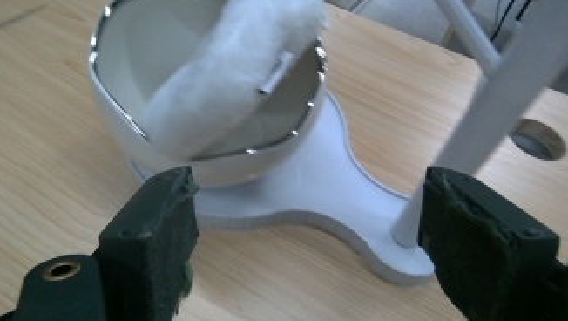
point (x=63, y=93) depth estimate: 31cm
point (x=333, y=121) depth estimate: 30cm
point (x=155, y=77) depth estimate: 25cm
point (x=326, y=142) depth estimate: 29cm
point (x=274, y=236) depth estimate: 24cm
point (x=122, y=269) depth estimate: 7cm
